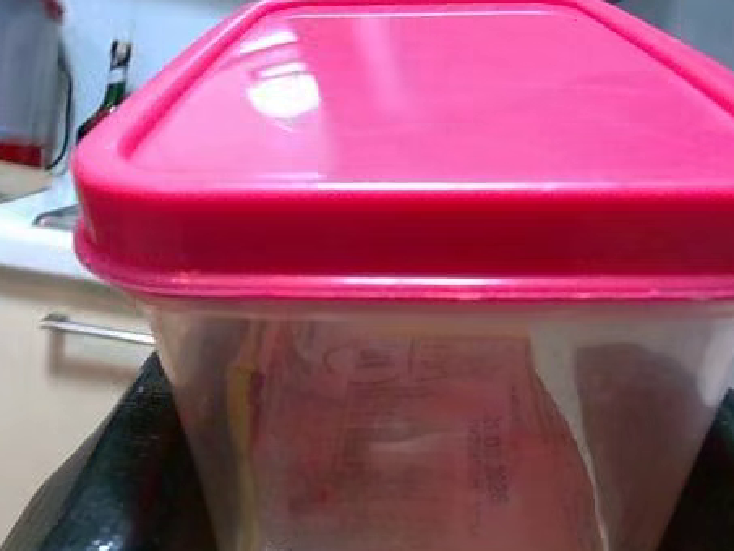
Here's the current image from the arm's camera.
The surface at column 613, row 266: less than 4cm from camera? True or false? false
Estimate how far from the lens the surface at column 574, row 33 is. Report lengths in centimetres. 8.8cm
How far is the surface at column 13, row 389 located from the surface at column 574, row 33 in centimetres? 71.7cm
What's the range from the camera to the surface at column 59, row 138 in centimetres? 106.8cm
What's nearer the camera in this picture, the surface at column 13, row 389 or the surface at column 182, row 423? the surface at column 182, row 423
